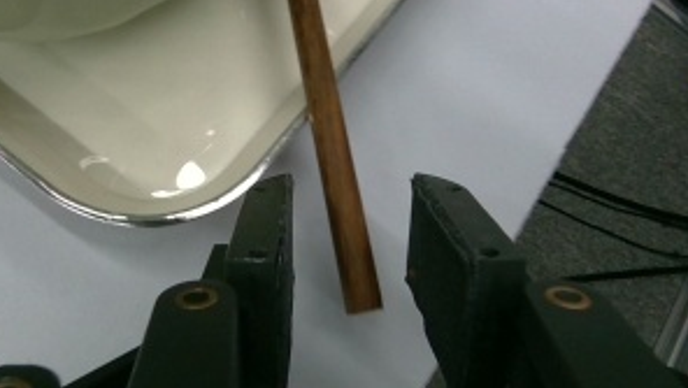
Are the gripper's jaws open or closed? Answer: Open
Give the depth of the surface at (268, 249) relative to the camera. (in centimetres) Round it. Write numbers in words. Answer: Seven centimetres
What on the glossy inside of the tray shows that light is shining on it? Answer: Bright white reflections
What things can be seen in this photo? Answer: A cream tray with a shiny rim, part of a pale rounded object, a brown wooden stick, black gripper jaws, a white surface, dark cables and grey carpet.
